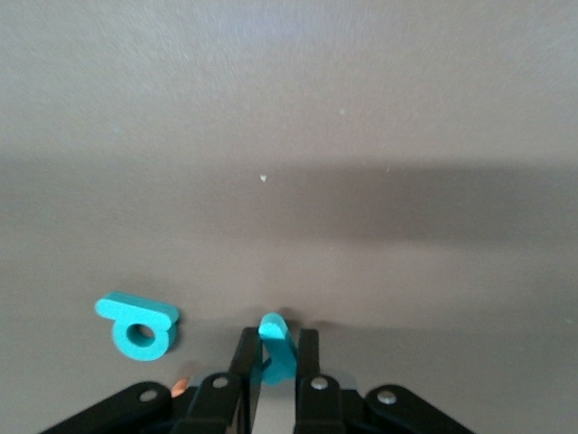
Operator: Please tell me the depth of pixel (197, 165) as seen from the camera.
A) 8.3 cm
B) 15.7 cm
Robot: B
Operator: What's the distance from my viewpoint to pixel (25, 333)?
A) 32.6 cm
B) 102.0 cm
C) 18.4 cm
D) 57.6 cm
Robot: C
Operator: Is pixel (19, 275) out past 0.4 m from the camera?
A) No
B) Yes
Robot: A
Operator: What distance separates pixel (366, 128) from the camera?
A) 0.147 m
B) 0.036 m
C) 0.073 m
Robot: A
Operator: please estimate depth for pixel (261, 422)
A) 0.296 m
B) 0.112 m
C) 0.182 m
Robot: C
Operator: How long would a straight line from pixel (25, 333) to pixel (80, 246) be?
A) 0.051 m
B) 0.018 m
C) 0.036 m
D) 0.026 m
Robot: A
